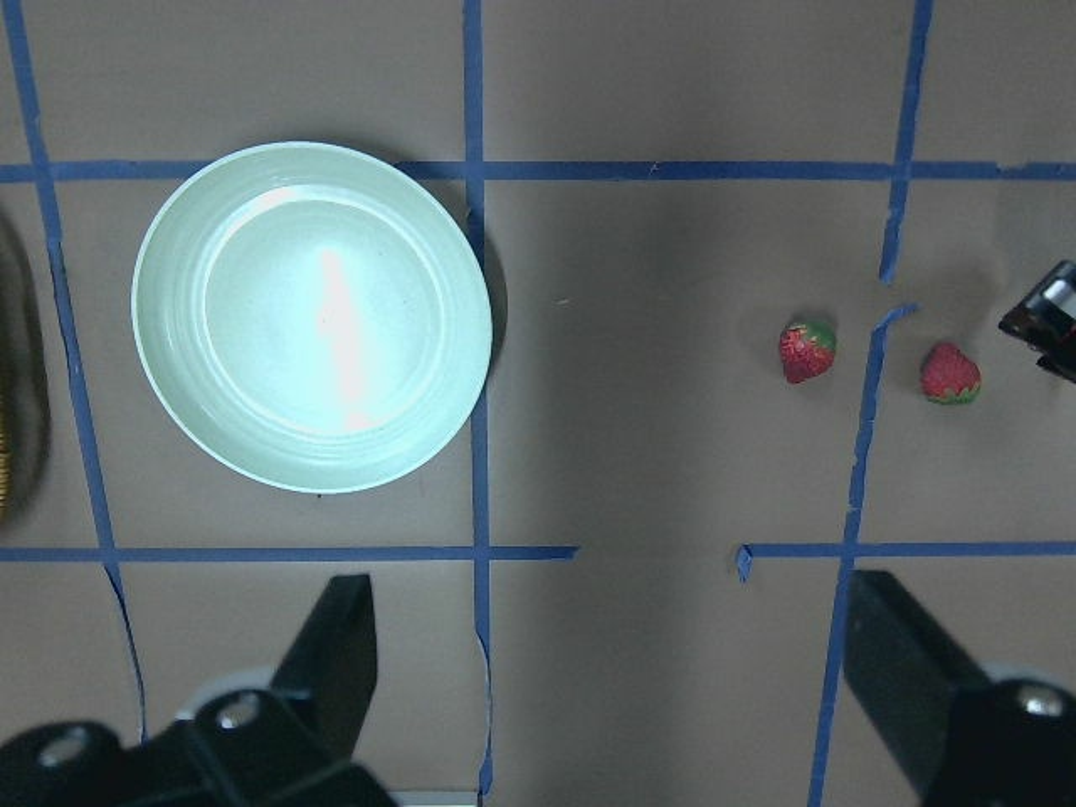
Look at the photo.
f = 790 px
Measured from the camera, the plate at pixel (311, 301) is 45.1 cm away.
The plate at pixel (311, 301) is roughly 19.6 cm across.
